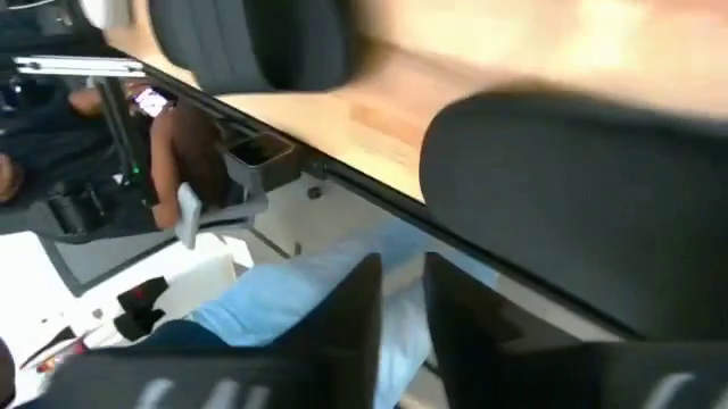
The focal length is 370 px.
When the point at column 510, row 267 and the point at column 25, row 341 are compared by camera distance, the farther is the point at column 25, row 341.
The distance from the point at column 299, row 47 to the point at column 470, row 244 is 16 centimetres.
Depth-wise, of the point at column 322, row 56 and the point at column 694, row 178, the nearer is the point at column 694, row 178.
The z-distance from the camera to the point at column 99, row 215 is 62 centimetres.
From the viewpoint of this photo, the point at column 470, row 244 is 23 centimetres away.
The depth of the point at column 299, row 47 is 23 centimetres.
